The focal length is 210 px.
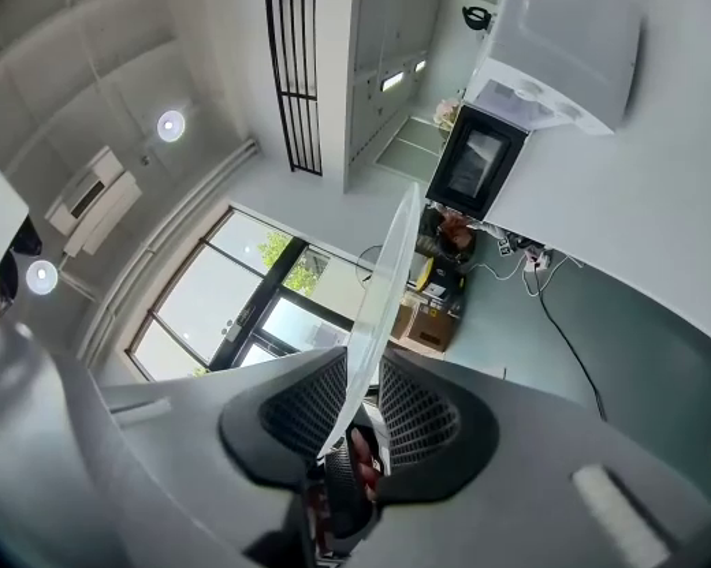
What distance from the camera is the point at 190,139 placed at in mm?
2582

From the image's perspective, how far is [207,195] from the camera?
3.23 metres

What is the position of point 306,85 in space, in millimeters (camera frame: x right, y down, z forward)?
(-725, -2670, 2021)

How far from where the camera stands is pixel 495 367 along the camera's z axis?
135.6 centimetres

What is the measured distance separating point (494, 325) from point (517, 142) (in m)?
1.55

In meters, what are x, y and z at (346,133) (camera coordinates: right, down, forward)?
(-0.157, -2.142, 2.471)

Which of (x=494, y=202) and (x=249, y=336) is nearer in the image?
(x=494, y=202)

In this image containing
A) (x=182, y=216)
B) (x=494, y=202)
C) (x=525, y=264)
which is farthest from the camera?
(x=182, y=216)

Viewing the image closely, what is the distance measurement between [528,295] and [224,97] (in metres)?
5.05

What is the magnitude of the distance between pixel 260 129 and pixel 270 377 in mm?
4465

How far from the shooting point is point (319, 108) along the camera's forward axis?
2171mm

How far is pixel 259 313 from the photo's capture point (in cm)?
308.6

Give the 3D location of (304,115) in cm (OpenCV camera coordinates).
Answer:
(-83.7, -254.1, 249.3)

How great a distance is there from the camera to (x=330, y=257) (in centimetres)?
338.6

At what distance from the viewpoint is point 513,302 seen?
1416 mm

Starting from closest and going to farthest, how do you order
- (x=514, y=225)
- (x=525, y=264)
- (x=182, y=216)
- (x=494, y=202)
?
(x=514, y=225), (x=494, y=202), (x=525, y=264), (x=182, y=216)

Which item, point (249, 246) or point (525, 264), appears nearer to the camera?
point (525, 264)

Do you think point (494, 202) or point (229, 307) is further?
point (229, 307)

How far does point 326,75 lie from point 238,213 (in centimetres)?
289.6

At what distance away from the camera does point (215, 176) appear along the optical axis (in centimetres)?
319.0

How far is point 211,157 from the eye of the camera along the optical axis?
10.476 feet

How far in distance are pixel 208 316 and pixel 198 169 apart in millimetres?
2752

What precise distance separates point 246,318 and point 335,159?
288.2cm
